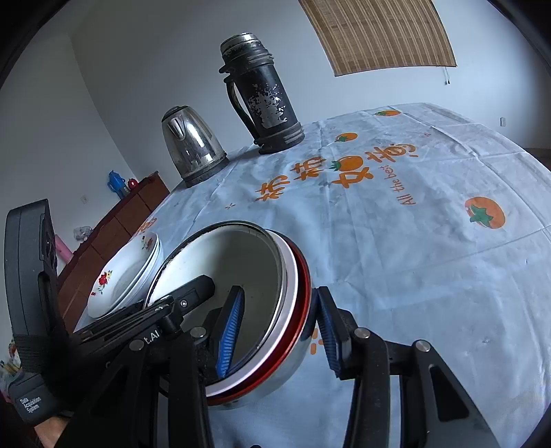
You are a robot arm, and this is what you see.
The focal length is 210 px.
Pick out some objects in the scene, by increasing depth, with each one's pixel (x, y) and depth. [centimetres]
1. white floral plate: [121, 273]; 30.3 cm
2. black thermos flask: [273, 124]; 45.9 cm
3. silver electric kettle: [197, 154]; 55.1 cm
4. blue plastic bottle: [116, 184]; 191.6 cm

